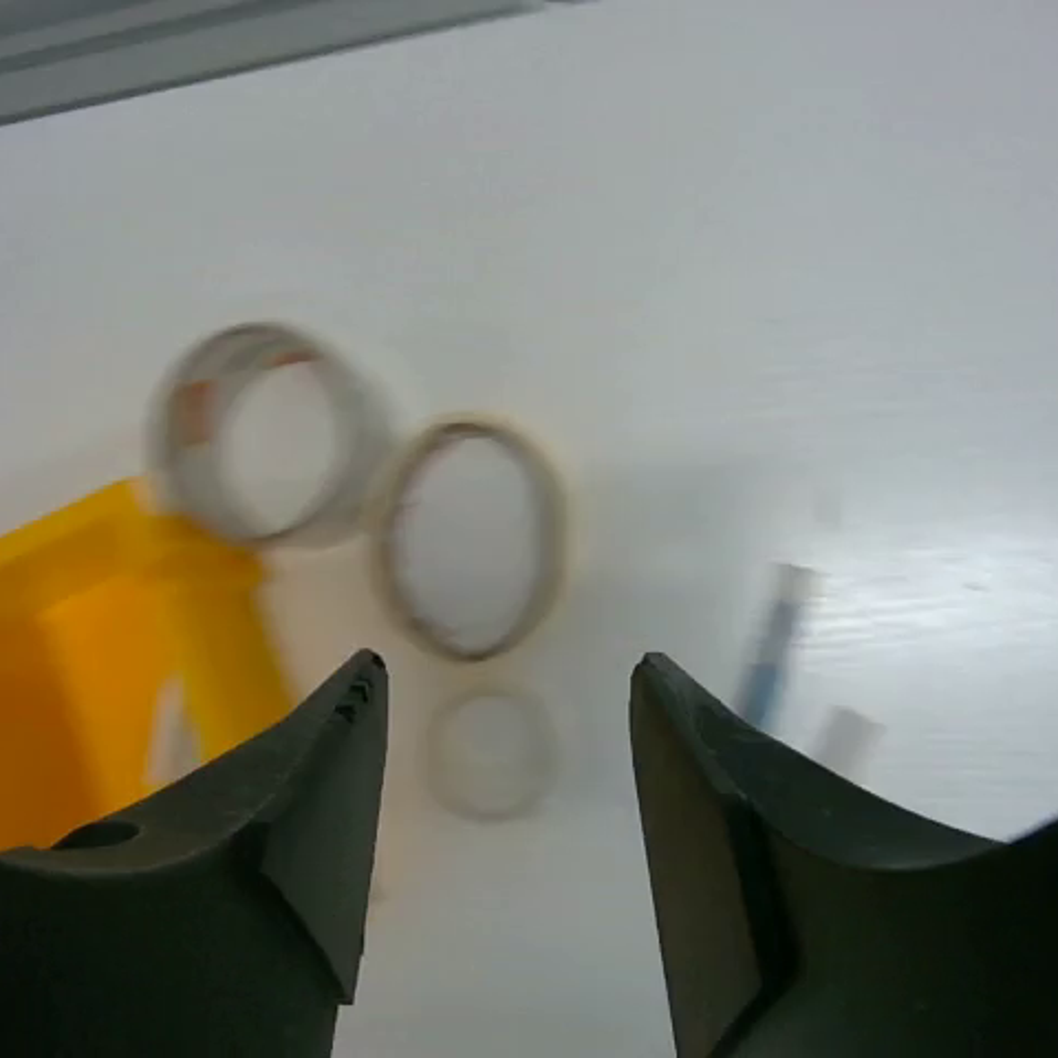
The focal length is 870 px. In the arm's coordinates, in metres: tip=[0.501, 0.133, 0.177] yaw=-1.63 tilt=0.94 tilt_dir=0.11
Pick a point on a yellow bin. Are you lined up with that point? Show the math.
Yellow bin: pixel (27, 655)
Going straight down, the gripper lands at: (624, 631)
Offset right in the picture: about -0.244 m
Offset up in the picture: about -0.008 m
Picture right, in the arm's axes = (cos(yaw), sin(yaw)) = (cos(-1.63), sin(-1.63)) = (-0.059, -0.998)
Picture up, in the arm's axes = (-sin(yaw), cos(yaw)) = (0.998, -0.059)
Move = offset right * picture right + offset up * picture up = -0.244 * (-0.059, -0.998) + (-0.008) * (0.998, -0.059) = (0.006, 0.244) m
New position = tip + move = (0.501, 0.133) + (0.006, 0.244) = (0.507, 0.377) m
Distance to move = sqrt(0.006^2 + 0.244^2) = 0.244 m
Lined up (within 0.02 m)? 0.244 >= 0.02, so no
